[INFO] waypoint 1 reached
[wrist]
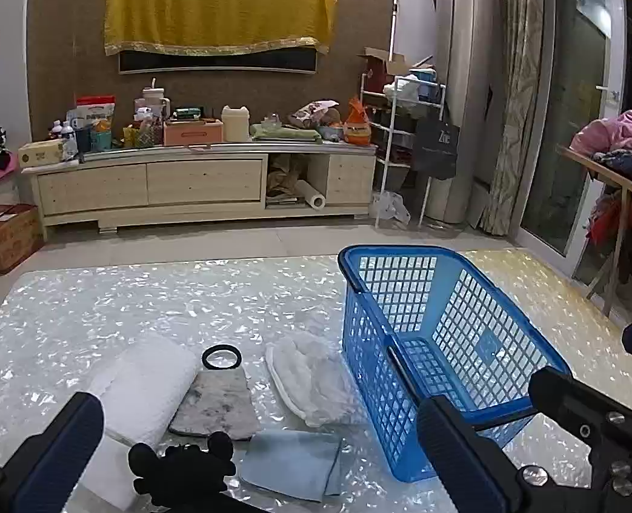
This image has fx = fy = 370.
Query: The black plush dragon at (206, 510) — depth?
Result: 0.22 m
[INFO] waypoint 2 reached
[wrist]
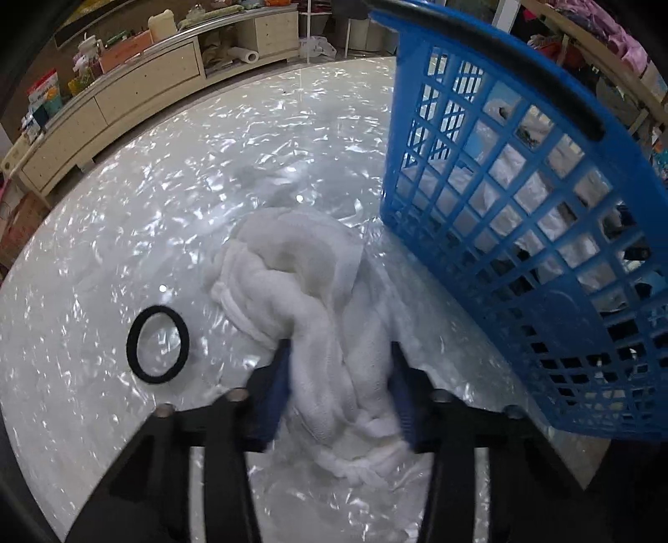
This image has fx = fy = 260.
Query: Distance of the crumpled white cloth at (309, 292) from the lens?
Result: 0.12 m
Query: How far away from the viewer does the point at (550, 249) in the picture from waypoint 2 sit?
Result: 0.06 m
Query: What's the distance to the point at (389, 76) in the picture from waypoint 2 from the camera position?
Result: 0.26 m
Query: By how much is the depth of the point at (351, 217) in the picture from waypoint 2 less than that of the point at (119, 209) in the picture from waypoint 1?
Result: 1.37 m
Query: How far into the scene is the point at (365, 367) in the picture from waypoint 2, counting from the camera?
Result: 0.10 m
